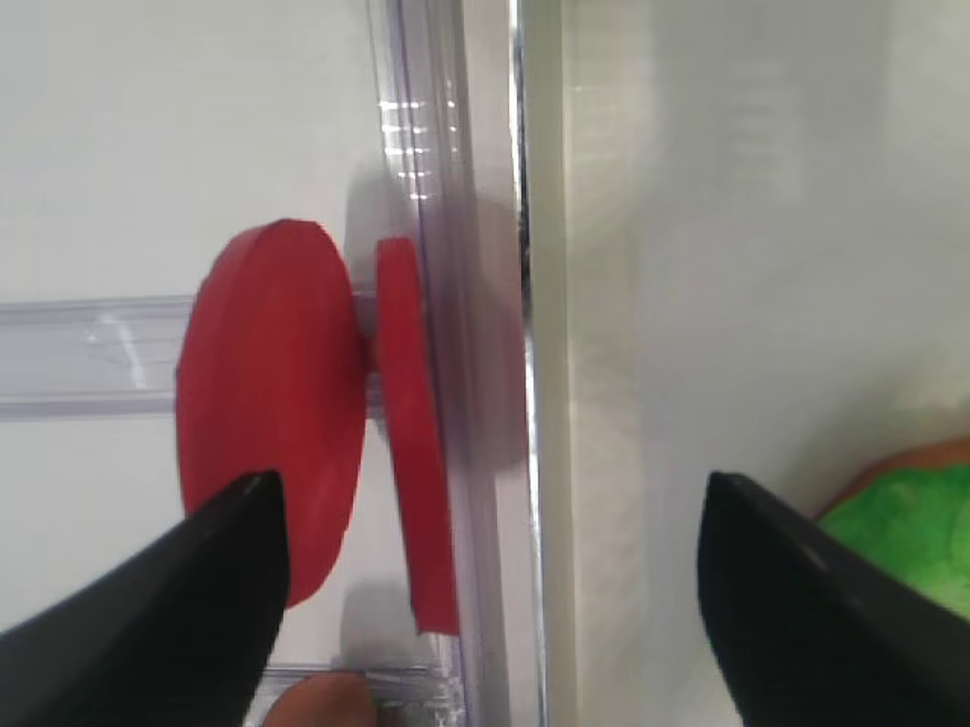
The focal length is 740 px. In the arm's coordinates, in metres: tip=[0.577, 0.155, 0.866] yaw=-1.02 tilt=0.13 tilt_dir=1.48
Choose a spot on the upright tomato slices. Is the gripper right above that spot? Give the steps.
Upright tomato slices: at (273, 403)
Where the gripper would land: (519, 342)
Gap right in the picture: about -0.043 m
Gap up in the picture: about 0.009 m, ignoring height (the point only appears below the landing spot because of the viewpoint)
Picture right, in the arm's axes = (cos(yaw), sin(yaw)) = (cos(-1.02), sin(-1.02)) = (0.523, -0.852)
Picture up, in the arm's axes = (-sin(yaw), cos(yaw)) = (0.852, 0.523)
Move = gap right * picture right + gap up * picture up = -0.043 * (0.523, -0.852) + 0.009 * (0.852, 0.523) = (-0.015, 0.041) m
Goal = tip + move = (0.577, 0.155) + (-0.015, 0.041) = (0.562, 0.196) m
Length of the move = sqrt((-0.015)^2 + 0.041^2) = 0.044 m
Lined up (within 0.02 m)? 0.044 >= 0.02, so no
